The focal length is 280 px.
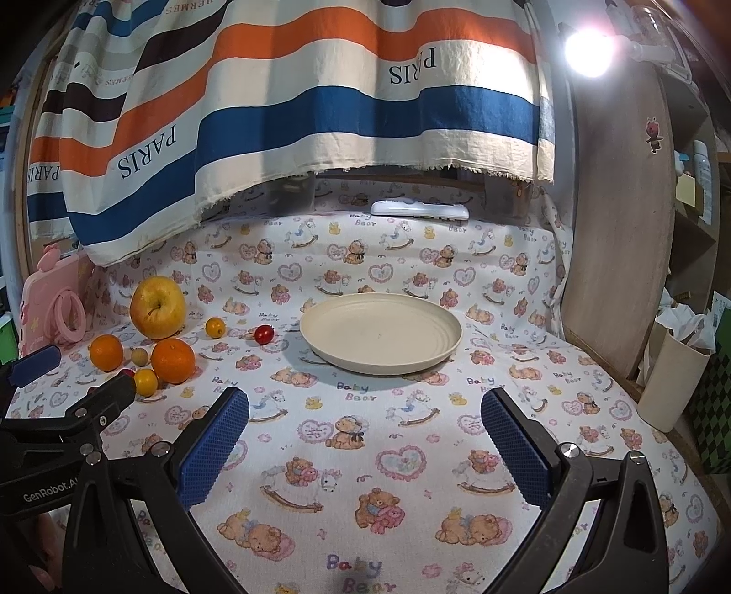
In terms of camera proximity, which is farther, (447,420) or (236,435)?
(447,420)

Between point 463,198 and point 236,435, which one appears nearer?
point 236,435

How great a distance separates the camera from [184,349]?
0.247 meters

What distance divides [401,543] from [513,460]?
101 mm

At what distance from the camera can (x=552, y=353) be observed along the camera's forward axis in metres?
0.324

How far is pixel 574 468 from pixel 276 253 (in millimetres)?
399

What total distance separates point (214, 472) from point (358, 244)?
0.344 meters

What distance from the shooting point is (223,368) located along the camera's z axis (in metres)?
0.275

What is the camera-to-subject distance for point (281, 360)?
29.8cm

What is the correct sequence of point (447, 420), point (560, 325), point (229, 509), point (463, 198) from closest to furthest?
point (229, 509), point (447, 420), point (560, 325), point (463, 198)

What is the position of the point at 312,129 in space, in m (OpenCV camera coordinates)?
(-0.062, -0.209, 0.276)

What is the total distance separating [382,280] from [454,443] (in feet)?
0.885

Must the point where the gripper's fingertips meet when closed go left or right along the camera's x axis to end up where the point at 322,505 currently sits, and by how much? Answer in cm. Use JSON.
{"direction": "left", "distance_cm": 2.9}

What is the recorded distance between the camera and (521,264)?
398mm

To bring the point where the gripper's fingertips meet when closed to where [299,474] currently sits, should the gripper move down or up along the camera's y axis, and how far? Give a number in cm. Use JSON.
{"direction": "down", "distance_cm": 7.8}

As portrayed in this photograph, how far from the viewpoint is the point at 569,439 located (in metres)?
0.186

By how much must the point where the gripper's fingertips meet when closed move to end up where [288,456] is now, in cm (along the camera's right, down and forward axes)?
(-5.8, 7.2, 5.1)

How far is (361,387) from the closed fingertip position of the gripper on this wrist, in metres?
0.138

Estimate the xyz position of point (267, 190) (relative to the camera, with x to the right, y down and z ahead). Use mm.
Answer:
(-150, -181, 386)

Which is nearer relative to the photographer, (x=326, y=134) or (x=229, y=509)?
(x=229, y=509)

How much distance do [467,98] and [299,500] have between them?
433 millimetres

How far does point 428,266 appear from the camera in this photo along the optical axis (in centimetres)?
40.5

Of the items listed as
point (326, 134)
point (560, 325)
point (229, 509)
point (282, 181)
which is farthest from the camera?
point (560, 325)

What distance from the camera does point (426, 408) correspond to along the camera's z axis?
0.766 feet

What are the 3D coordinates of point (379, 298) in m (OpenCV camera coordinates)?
(0.021, -0.015, 0.421)

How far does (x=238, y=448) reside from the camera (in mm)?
180

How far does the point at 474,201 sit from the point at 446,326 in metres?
0.271
